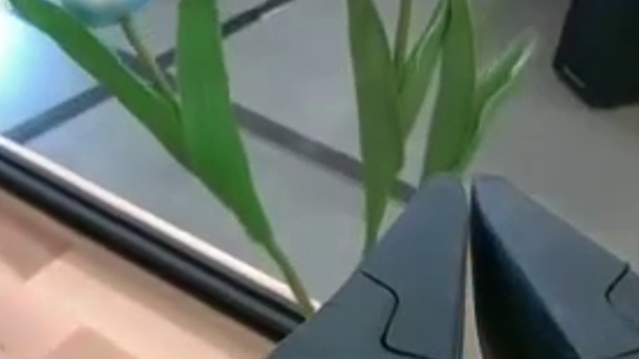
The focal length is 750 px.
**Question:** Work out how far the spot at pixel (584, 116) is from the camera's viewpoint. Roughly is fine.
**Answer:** Roughly 223 cm

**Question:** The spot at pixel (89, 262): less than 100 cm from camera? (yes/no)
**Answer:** Yes

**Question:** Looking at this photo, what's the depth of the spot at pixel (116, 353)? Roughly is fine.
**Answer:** Roughly 47 cm

